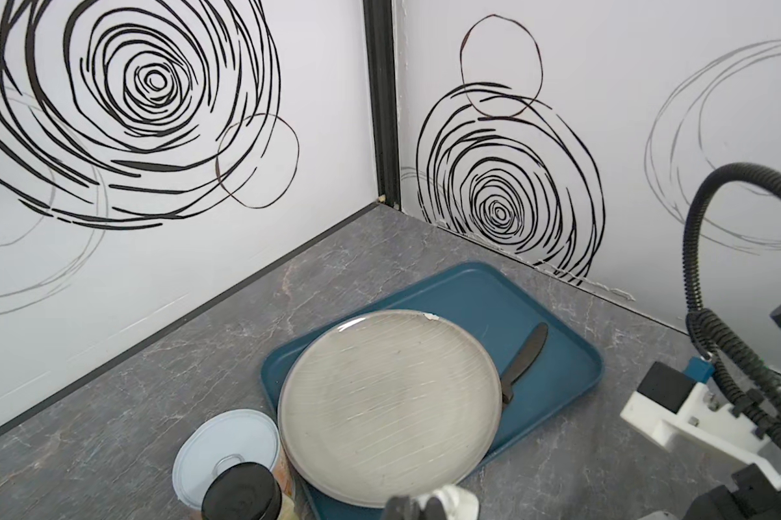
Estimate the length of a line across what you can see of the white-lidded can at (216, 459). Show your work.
Real size ≈ 7.9 cm
Edge pixels: (173, 465), (283, 451)
Apparent size = √((283 − 173)² + (465 − 451)²) = 111 px
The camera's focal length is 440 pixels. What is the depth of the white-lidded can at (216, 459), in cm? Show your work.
Distance = focal length × real size / apparent size = 440 × 7.9 / 111 = 31.3 cm
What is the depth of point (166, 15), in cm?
44.4
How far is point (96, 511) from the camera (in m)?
0.36
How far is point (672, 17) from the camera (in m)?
0.42
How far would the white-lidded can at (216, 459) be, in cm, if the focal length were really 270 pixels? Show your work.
Distance = focal length × real size / apparent size = 270 × 7.9 / 111 = 19.2 cm
